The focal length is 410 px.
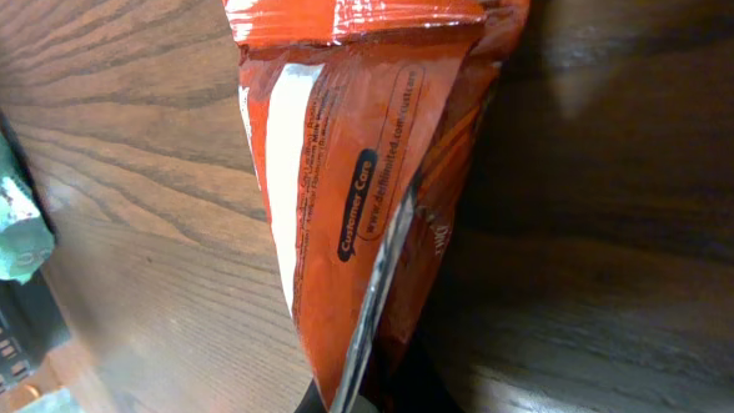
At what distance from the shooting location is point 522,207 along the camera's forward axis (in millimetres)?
69

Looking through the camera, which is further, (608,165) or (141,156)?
(141,156)

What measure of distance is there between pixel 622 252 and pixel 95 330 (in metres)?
0.43

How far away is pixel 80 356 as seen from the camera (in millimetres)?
492

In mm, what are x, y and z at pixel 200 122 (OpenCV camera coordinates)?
(-52, -26, 126)

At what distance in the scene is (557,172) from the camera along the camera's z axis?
0.06m

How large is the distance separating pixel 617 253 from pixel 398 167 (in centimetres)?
3.7

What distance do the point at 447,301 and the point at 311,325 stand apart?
0.03 metres

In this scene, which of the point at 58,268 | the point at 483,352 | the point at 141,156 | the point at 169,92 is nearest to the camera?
the point at 483,352

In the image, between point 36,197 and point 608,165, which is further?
point 36,197

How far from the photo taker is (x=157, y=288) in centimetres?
20.9

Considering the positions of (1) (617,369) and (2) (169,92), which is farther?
(2) (169,92)

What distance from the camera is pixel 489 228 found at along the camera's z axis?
0.245ft

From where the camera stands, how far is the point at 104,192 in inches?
8.23

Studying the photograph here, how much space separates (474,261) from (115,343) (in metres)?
0.35

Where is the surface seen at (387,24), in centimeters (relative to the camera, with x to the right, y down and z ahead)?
(0.3, -2.7, 6.0)

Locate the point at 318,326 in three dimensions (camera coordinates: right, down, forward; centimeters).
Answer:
(-0.8, 1.9, 6.5)

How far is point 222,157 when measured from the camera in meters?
0.12

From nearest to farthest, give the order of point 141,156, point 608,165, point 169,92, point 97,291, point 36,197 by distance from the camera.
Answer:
1. point 608,165
2. point 169,92
3. point 141,156
4. point 97,291
5. point 36,197

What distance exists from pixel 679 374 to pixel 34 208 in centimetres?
39.7

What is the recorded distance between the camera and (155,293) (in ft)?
0.70

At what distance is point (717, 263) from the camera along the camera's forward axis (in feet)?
0.18

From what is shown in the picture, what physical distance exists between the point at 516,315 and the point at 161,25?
125mm
